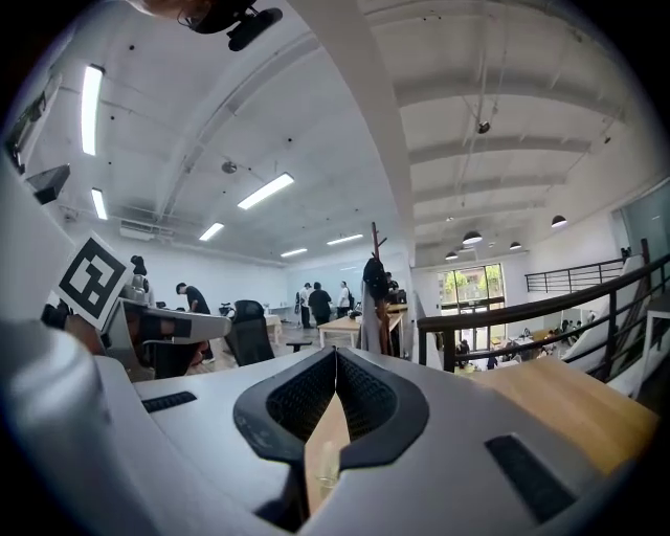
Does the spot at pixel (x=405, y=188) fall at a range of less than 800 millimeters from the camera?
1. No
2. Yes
1
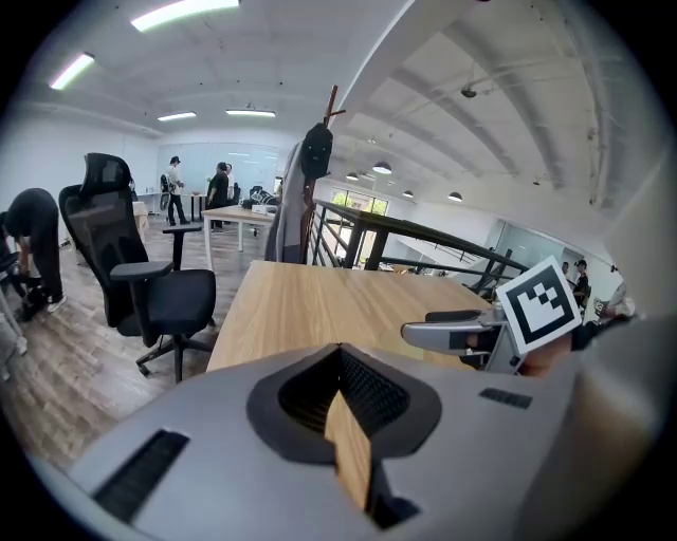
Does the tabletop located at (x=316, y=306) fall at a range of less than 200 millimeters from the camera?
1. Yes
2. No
2
